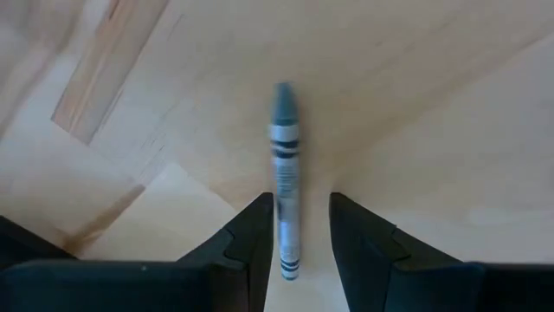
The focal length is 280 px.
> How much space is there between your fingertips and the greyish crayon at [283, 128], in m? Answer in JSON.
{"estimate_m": 0.035}
